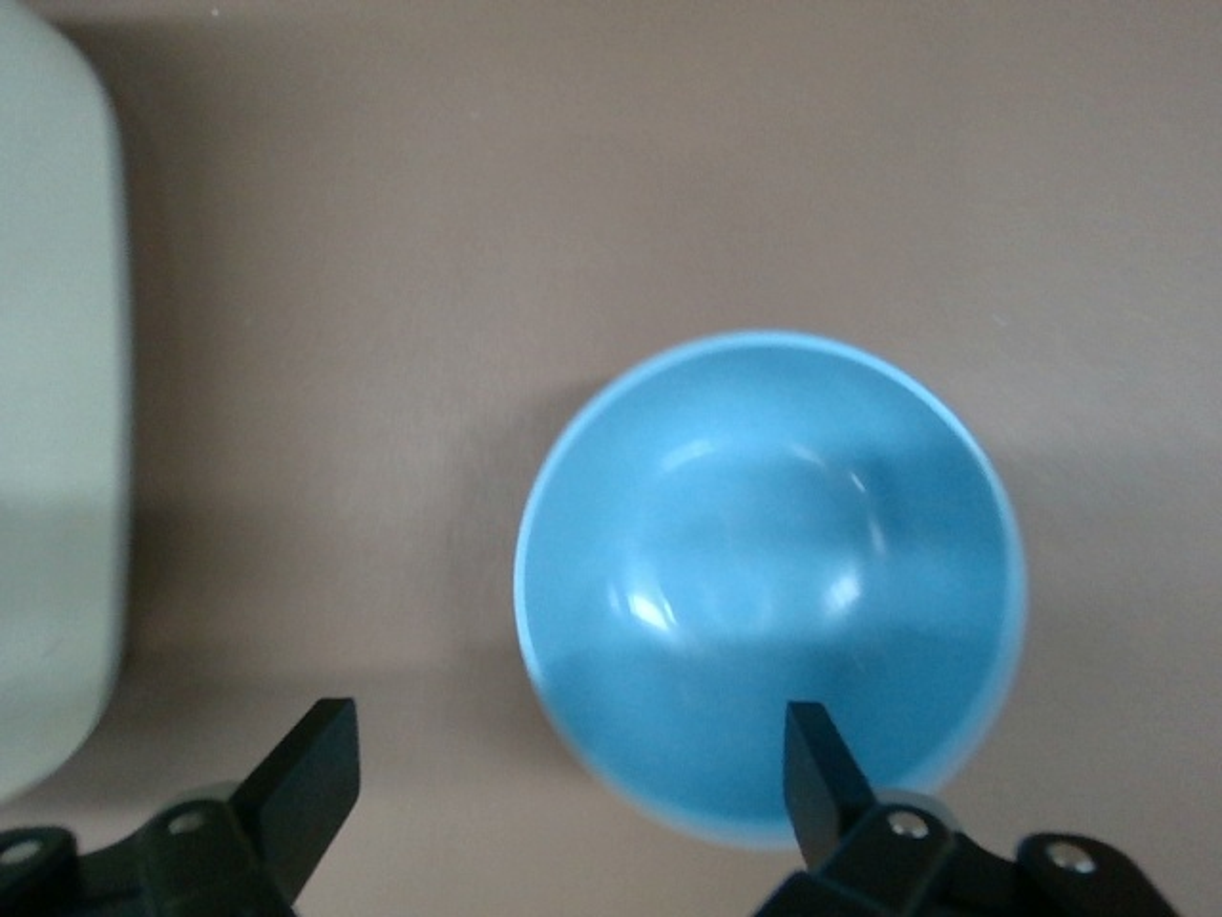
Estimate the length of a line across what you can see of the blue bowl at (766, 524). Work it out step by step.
True size ≈ 14.0 cm
Edge pixels: (532, 675), (1001, 491)
Size in the image = √((1001 − 532)² + (675 − 491)²) = 504 px
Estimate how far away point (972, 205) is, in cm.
25.1
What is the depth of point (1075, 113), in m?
0.253
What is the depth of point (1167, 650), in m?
0.247
